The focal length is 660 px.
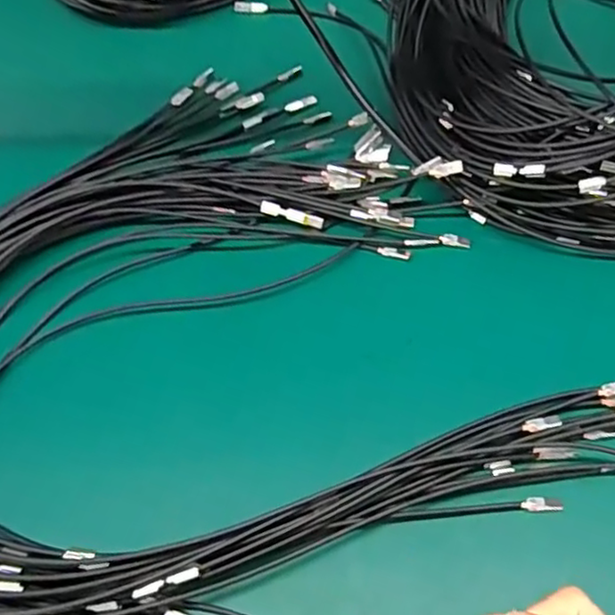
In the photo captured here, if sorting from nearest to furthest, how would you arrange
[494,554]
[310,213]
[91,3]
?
1. [494,554]
2. [310,213]
3. [91,3]

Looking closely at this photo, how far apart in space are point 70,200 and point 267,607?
353mm

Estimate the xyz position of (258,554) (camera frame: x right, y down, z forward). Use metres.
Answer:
(-0.026, 0.139, 0.370)

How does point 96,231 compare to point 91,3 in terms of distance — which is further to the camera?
point 91,3

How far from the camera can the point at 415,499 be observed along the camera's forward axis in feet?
1.22

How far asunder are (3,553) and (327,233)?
29.8 centimetres

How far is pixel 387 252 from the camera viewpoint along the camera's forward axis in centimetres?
49.8

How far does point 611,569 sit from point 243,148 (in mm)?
439

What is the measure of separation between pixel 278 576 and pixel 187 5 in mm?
592

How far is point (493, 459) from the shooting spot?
37.7cm

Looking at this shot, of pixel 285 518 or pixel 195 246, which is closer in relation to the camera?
pixel 285 518

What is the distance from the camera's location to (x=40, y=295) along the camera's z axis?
0.54m

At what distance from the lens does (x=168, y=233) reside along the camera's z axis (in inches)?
21.67

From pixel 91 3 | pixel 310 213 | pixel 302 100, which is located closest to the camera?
pixel 310 213

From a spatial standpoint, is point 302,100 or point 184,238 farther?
point 302,100

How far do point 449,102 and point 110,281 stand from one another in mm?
294

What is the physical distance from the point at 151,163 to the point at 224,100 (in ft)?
0.34

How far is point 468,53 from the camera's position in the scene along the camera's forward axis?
0.52 m

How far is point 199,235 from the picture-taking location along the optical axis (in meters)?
0.55

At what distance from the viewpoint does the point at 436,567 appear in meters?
0.36

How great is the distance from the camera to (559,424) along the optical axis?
37.2 cm

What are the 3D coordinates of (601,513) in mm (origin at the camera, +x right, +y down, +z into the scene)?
(170, 120, 348)

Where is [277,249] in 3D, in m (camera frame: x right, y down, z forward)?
(-0.019, -0.043, 0.524)
